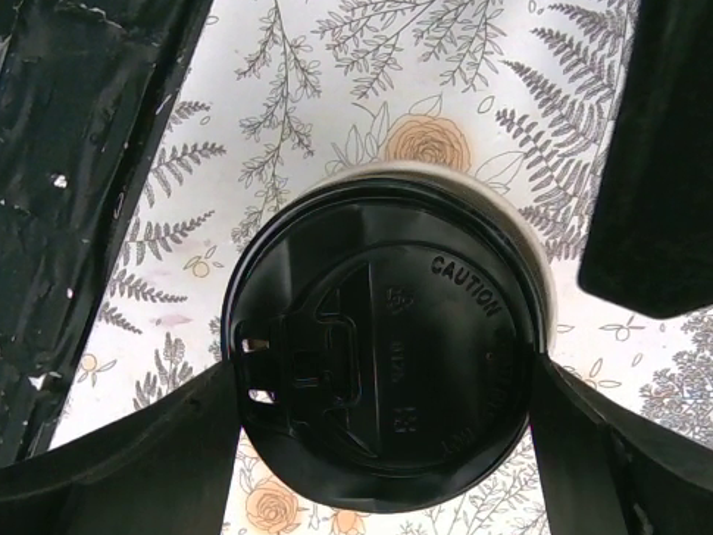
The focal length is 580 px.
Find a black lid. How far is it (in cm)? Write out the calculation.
Pixel: (384, 325)
Edges: (342, 181), (433, 503)
Size in the image = √((433 - 342)² + (503 - 181)²) = 335 px
Actual size ≈ 8.6 cm
Distance = focal length · actual size / size in the image = 580 · 8.6 / 335 = 14.9 cm
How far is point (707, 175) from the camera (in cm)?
6.1
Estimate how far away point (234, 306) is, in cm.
14.3
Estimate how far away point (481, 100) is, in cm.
25.9
